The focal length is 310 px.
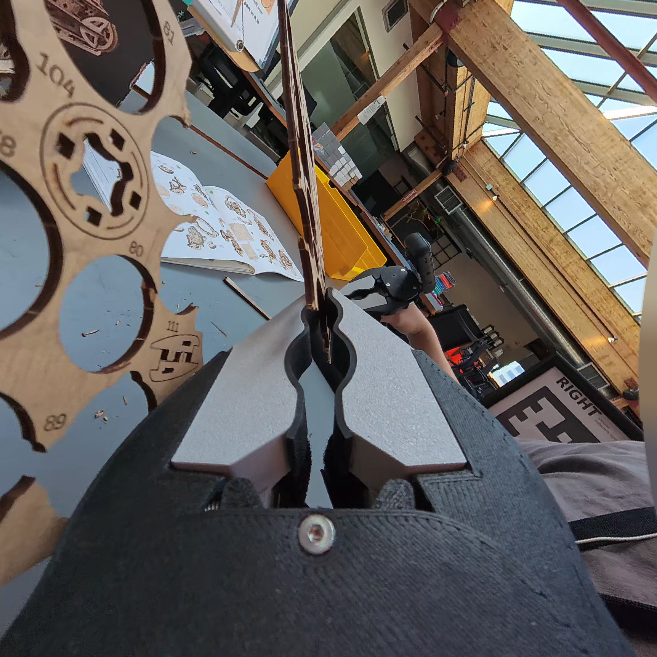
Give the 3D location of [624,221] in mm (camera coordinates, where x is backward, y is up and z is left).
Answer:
(-3452, 1204, -3304)

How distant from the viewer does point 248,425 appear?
7.3 cm

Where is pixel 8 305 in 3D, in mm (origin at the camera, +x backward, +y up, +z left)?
(-145, 11, 154)

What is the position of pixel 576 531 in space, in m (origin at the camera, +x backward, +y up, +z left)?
(-0.231, -0.148, -0.181)

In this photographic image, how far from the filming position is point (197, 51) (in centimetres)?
292.1

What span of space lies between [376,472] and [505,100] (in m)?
5.160

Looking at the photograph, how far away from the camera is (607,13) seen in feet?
12.227

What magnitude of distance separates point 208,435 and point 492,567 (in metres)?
0.059

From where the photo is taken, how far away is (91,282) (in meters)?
0.188

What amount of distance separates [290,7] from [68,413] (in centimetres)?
65.6

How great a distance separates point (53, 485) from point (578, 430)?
84.9cm

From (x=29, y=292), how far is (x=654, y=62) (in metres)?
6.584

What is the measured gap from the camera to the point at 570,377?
691mm

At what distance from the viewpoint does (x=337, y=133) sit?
14.797ft

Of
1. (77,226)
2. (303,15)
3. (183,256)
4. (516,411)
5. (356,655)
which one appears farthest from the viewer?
(303,15)

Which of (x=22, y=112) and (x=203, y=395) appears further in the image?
(x=203, y=395)

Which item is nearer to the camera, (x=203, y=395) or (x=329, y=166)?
(x=203, y=395)

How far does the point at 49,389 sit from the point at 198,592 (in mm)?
48

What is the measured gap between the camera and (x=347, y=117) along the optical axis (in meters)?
4.383

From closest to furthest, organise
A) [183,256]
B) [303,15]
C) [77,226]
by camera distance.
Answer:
[77,226] → [183,256] → [303,15]

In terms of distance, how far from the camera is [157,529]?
0.178ft

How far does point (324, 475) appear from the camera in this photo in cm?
26.1

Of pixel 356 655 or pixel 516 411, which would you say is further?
pixel 516 411
